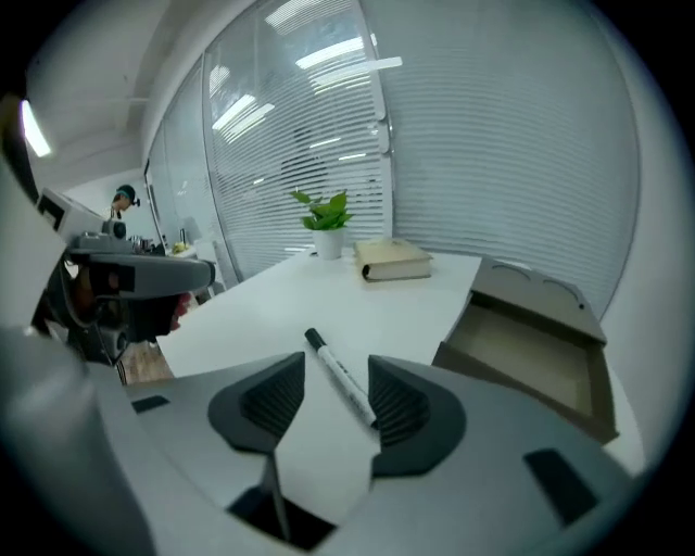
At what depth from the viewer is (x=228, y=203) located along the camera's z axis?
80.5 centimetres

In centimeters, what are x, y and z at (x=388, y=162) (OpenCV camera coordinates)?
(13.3, -34.6, 42.4)

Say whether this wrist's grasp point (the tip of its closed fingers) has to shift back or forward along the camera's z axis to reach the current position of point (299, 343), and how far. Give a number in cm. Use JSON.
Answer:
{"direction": "forward", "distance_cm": 10.5}

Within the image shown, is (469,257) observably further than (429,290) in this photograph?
Yes

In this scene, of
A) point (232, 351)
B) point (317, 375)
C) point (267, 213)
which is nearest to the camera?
point (317, 375)

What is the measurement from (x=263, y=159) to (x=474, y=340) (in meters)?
0.91

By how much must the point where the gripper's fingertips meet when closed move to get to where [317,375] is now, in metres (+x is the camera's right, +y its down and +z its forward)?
(-0.023, 0.057, 0.061)

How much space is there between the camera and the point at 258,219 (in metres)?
0.76

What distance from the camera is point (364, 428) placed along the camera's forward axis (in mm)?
113

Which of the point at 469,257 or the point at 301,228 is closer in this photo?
the point at 469,257

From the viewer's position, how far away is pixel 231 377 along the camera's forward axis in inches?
2.43

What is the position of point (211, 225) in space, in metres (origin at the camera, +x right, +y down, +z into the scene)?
(-0.929, -0.365, 0.934)

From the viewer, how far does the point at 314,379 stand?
0.16 meters

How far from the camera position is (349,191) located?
1.735 ft

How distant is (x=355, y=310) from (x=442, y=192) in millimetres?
441

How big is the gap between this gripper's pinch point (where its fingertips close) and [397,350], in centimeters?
11.7

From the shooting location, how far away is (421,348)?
186mm

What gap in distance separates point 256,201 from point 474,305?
0.92 metres

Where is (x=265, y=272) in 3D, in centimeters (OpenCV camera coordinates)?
(-23.6, -1.6, 46.4)

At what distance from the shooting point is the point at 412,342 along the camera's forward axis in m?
0.20

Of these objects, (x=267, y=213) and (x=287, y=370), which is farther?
(x=267, y=213)

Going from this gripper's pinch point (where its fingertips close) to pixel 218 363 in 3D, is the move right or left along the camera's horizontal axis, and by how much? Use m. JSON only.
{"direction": "left", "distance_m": 0.165}

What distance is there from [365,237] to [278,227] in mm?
424

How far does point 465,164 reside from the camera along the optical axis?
35.2cm

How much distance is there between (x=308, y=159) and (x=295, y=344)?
0.62 m

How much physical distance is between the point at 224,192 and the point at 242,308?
90.5 centimetres

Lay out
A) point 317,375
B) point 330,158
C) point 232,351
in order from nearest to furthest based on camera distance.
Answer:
point 317,375 → point 232,351 → point 330,158
